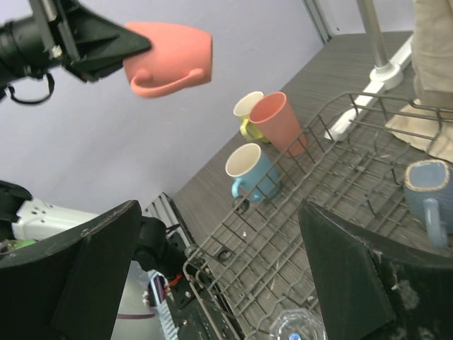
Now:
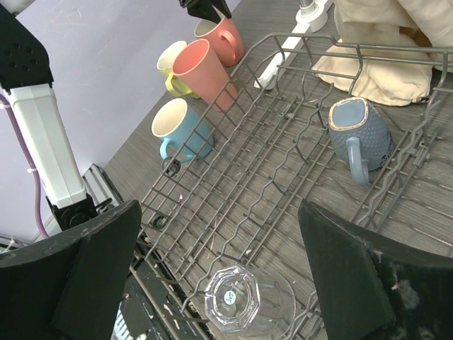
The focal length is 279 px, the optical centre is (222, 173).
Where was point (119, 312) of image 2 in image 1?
[176, 336]
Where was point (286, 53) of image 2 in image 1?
[359, 109]
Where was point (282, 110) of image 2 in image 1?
[353, 162]
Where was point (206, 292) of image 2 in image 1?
[269, 331]
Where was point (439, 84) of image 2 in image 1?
out of view
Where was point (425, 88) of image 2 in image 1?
out of view
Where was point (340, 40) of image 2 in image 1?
[417, 102]
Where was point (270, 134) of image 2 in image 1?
[339, 184]
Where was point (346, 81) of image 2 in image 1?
[423, 141]
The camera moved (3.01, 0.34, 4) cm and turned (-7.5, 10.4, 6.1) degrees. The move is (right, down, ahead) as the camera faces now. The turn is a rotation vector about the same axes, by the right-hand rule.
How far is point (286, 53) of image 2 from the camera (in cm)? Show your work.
Match in image 1: (359, 109)
Lens distortion: small
Corrected for the turn = (359, 109) rotated by (7.5, -10.4, -6.1) degrees = (296, 63)
Parallax in x = 296 - 286 = 10 px
Pixels from centre = 296 - 222 = 74 px
Depth = (focal length · move right - pixels from centre · move ahead) / parallax = (279 · 3.01 - 74 · 4) / 10 = (839.79 - 296) / 10 = 543.79 / 10 = 54.4 cm
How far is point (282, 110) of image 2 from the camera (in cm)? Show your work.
Match in image 1: (353, 162)
Lens distortion: small
Corrected for the turn = (353, 162) rotated by (7.5, -10.4, -6.1) degrees = (293, 116)
Parallax in x = 293 - 282 = 11 px
Pixels from centre = 293 - 222 = 71 px
Depth = (focal length · move right - pixels from centre · move ahead) / parallax = (279 · 3.01 - 71 · 4) / 11 = (839.79 - 284) / 11 = 555.79 / 11 = 50.5 cm
